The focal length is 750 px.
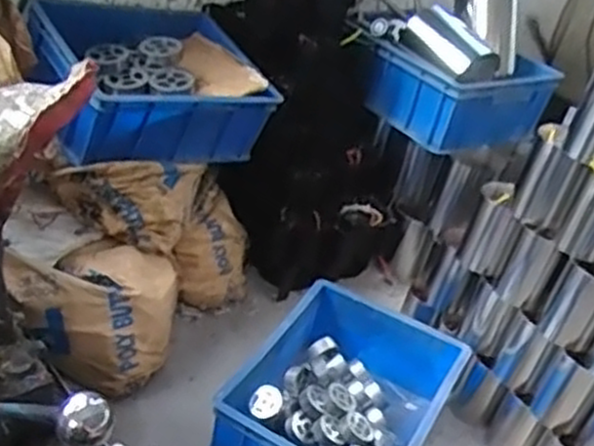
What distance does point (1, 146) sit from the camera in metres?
0.838

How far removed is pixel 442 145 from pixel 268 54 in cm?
37.2

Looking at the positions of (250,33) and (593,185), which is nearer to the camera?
(593,185)

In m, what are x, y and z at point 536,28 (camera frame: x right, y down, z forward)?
(0.658, -0.537, 2.304)

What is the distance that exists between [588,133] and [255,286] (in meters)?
0.690

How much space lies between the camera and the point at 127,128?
3.912 ft

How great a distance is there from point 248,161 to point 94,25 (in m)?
0.375

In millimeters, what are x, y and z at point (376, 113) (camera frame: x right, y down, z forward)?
(160, -225, 1651)

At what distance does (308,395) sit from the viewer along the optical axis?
3.778ft

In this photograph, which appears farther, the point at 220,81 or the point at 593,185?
the point at 220,81

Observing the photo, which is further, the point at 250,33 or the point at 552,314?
the point at 250,33

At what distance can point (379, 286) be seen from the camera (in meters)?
1.672

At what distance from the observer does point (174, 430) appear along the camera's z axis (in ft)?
3.931

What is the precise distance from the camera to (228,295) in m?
1.459

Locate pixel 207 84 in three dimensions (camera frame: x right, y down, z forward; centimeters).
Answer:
(-16.1, -24.1, 133.9)

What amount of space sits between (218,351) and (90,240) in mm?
321

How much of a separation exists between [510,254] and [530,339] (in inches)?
5.47

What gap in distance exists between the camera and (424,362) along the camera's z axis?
1.382 m

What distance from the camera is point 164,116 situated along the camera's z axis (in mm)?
1234

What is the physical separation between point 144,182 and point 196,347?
0.334 meters

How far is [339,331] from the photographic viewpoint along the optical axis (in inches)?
54.14
